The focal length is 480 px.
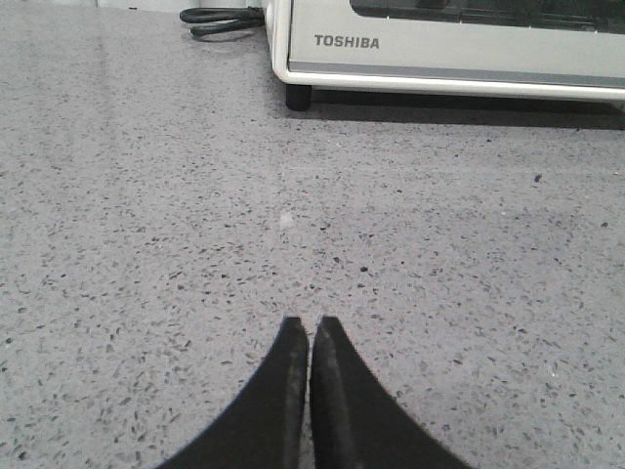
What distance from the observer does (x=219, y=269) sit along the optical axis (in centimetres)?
19.9

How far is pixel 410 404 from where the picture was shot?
153mm

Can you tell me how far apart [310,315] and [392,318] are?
31 millimetres

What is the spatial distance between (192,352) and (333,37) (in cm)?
20.6

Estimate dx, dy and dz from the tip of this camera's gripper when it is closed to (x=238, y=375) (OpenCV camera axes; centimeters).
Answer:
(-2.4, 1.9, 4.2)

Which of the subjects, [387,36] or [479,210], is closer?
[479,210]

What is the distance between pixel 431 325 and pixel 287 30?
0.642 ft

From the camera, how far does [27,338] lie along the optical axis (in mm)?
166

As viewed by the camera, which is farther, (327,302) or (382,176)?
(382,176)

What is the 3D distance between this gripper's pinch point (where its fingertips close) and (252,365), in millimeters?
52

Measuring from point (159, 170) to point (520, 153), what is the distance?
0.209 m

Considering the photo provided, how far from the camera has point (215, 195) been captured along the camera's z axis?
24.2 cm

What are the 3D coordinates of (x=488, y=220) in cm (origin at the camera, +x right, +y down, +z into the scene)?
(8.4, 0.2, 23.2)

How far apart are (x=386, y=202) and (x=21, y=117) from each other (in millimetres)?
234

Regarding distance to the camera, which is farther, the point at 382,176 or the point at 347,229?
the point at 382,176

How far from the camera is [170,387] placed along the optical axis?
153 mm

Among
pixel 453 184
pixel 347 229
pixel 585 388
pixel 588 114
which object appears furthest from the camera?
pixel 588 114

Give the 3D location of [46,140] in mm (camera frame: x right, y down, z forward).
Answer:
(-154, -43, 281)

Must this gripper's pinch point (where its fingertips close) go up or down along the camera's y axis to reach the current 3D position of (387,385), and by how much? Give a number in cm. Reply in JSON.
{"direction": "down", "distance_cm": 2.2}

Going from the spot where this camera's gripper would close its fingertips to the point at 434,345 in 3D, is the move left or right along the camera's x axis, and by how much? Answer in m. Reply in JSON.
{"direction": "right", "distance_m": 0.043}

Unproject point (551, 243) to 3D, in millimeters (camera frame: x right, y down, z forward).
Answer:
(108, 13, 220)

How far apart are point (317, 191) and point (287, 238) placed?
42mm

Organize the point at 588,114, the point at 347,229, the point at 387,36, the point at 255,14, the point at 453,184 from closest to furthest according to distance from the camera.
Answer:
the point at 347,229 → the point at 453,184 → the point at 387,36 → the point at 588,114 → the point at 255,14

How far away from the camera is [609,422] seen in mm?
150

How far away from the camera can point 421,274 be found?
0.201 metres

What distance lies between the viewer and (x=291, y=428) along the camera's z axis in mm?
69

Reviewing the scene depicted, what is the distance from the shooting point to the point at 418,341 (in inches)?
6.81
